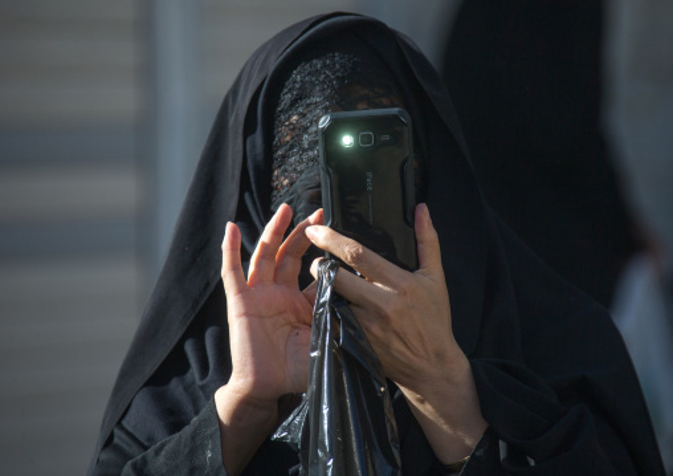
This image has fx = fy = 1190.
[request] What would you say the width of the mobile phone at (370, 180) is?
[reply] roughly 7.8 centimeters
